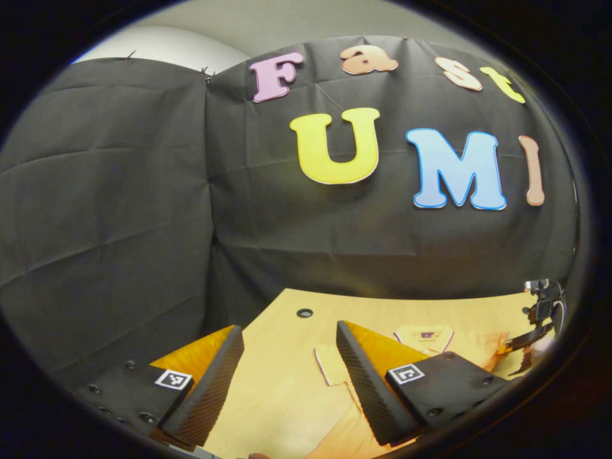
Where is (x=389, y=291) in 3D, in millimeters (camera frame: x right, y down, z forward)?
(336, 270, 726)

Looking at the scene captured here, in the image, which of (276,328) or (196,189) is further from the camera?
(196,189)

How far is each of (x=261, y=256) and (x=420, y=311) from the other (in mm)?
737

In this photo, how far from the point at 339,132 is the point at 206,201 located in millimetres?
796

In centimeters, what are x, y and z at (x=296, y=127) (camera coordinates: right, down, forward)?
(-3.3, -51.9, 80.7)

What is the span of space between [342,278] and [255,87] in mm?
1234

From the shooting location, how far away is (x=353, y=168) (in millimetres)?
736

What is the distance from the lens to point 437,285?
2.114 feet

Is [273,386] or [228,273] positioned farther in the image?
[228,273]

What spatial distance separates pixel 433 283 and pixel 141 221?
1203 millimetres

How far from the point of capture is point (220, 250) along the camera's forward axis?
1.03 m

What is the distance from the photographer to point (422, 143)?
24.10 inches

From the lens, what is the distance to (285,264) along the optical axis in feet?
2.91

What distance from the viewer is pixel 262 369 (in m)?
0.41

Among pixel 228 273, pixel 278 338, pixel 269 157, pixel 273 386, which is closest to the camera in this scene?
pixel 273 386

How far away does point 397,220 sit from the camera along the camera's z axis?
69.1cm

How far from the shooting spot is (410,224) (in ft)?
2.21

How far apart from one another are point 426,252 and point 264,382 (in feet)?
2.29

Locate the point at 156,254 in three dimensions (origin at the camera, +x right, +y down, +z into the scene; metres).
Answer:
(-0.643, 0.121, 0.705)

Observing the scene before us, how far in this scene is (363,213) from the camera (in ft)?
2.43

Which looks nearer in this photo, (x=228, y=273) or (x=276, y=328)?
(x=276, y=328)

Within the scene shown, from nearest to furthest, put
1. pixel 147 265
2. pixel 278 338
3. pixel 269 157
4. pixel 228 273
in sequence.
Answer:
pixel 278 338, pixel 147 265, pixel 269 157, pixel 228 273

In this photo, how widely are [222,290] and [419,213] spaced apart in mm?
1096
